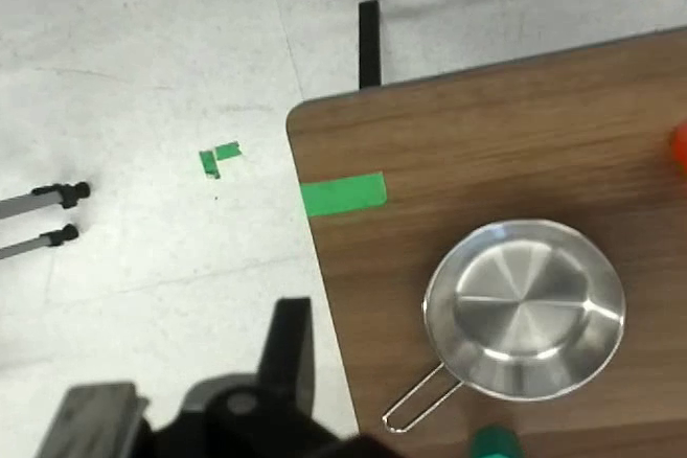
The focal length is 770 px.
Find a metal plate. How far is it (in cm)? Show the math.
Position in the image: (524, 299)
Endpoints: (424, 310), (624, 310)
Span in the image = 624 - 424 = 200 px
Actual span ≈ 14.0 cm
Distance from the camera = focal length × actual span / span in the image = 770 × 14.0 / 200 = 53.9 cm
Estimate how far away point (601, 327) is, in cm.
55.0
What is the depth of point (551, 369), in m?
0.566
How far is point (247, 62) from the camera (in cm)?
123.7
